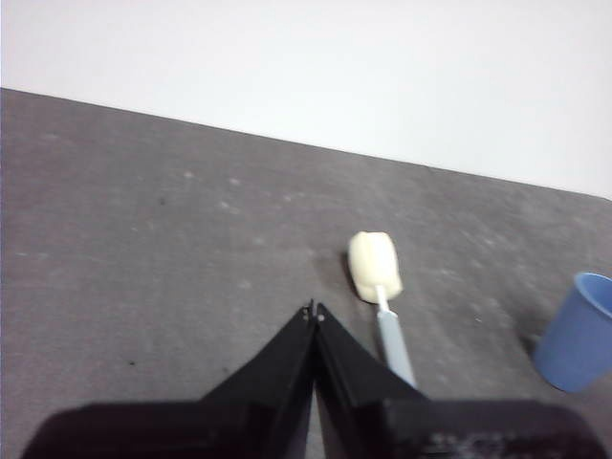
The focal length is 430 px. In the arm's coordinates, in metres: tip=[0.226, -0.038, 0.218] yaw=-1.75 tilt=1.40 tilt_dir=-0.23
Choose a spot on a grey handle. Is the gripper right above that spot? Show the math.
Grey handle: pixel (396, 354)
Spot straight below the gripper: below the image
Gap right in the image ≈ 0.132 m
Gap up in the image ≈ 0.188 m
Image right, in the arm's axes = (cos(yaw), sin(yaw)) = (cos(-1.75), sin(-1.75)) = (-0.178, -0.984)
Image up, in the arm's axes = (-sin(yaw), cos(yaw)) = (0.984, -0.178)
Move = gap right × image right + gap up × image up = 0.132 × (-0.178, -0.984) + 0.188 × (0.984, -0.178) = (0.161, -0.163) m
Target = tip + move = (0.226, -0.038) + (0.161, -0.163) = (0.387, -0.201) m
Length of the move = √(0.161² + (-0.163)²) = 0.229 m
Lined up (within 0.02 m)? 0.229 ≥ 0.02, so no
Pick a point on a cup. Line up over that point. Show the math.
Cup: pixel (572, 354)
Spot straight below the gripper: below the image
Gap right in the image ≈ 0.312 m
Gap up in the image ≈ 0.211 m
Image right, in the arm's axes = (cos(yaw), sin(yaw)) = (cos(-1.75), sin(-1.75)) = (-0.178, -0.984)
Image up, in the arm's axes = (-sin(yaw), cos(yaw)) = (0.984, -0.178)
Move = gap right × image right + gap up × image up = 0.312 × (-0.178, -0.984) + 0.211 × (0.984, -0.178) = (0.152, -0.345) m
Target = tip + move = (0.226, -0.038) + (0.152, -0.345) = (0.378, -0.383) m
Length of the move = √(0.152² + (-0.345)²) = 0.377 m
Lined up to begin with (within 0.02 m)? 0.377 ≥ 0.02, so no
